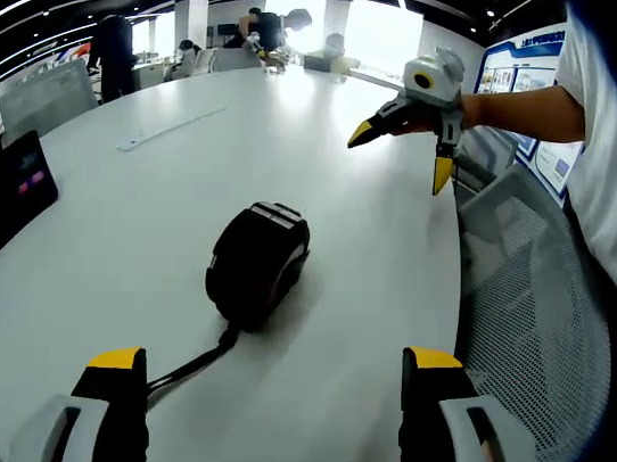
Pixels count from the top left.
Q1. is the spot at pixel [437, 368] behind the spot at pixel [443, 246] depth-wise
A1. no

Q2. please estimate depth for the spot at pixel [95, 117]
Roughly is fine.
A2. 0.51 meters

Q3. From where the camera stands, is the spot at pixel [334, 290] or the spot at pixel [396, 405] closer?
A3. the spot at pixel [396, 405]

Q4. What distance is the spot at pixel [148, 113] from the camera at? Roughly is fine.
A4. 0.52 meters

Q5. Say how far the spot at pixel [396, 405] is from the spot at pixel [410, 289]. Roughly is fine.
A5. 0.13 meters

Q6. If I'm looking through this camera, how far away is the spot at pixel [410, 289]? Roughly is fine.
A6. 0.25 meters

